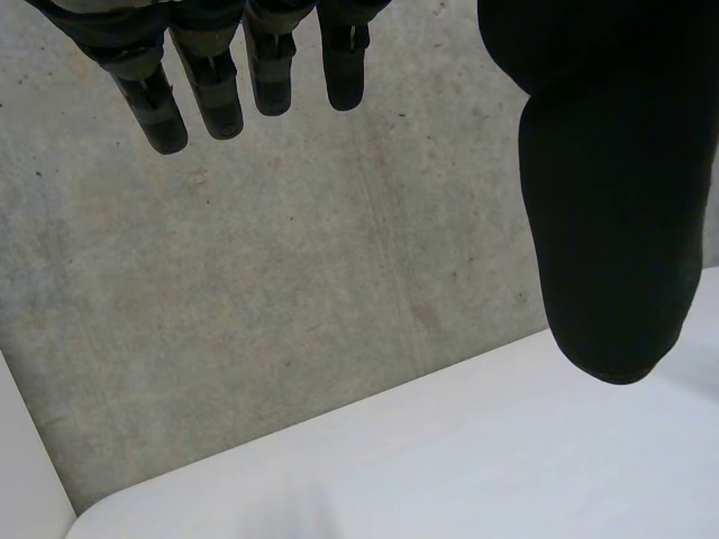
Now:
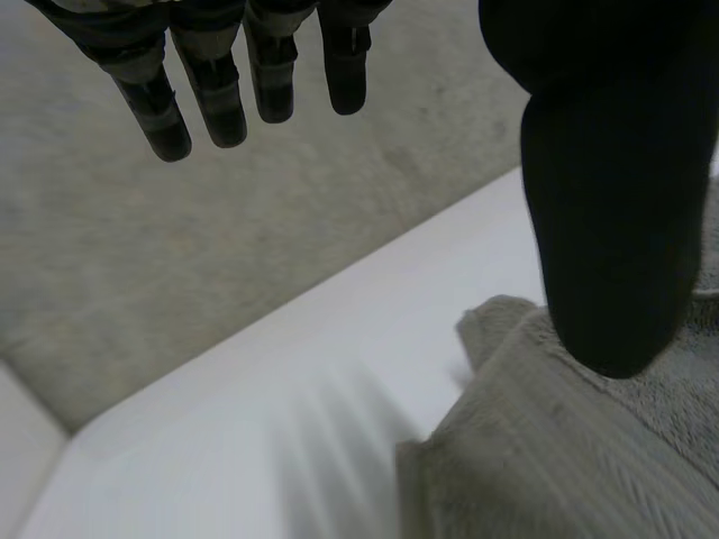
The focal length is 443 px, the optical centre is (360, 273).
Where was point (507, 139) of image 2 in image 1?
[525, 309]
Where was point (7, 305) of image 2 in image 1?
[60, 385]
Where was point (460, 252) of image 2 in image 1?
[458, 427]
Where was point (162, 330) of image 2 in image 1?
[182, 429]
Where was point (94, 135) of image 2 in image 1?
[169, 257]
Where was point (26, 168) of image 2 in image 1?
[108, 276]
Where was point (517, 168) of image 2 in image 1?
[530, 337]
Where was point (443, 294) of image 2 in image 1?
[433, 476]
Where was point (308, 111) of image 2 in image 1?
[351, 262]
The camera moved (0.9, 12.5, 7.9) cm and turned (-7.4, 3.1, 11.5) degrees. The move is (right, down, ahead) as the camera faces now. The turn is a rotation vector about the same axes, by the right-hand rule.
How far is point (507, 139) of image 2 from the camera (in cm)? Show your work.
Same point in image 1: (525, 309)
Lens distortion: small
Corrected for the turn = (525, 309) rotated by (7.4, -3.1, -11.5) degrees = (497, 221)
Disparity in y = 221 - 139 = 82 px
Pixels from centre = 221 - 273 = -52 px
Depth = (focal length · move down - pixels from centre · move ahead) / disparity = (443 · 12.5 - (-52) · 7.9) / 82 = (5537.5 - (-410.8)) / 82 = 5948.3 / 82 = 72.5 cm
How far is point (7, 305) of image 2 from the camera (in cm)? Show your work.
Same point in image 1: (60, 385)
Lens distortion: small
Corrected for the turn = (60, 385) rotated by (7.4, -3.1, -11.5) degrees = (58, 389)
Disparity in y = 389 - 305 = 84 px
Pixels from centre = 389 - 273 = 116 px
Depth = (focal length · move down - pixels from centre · move ahead) / disparity = (443 · 12.5 - 116 · 7.9) / 84 = (5537.5 - 916.4) / 84 = 4621.1 / 84 = 55.0 cm
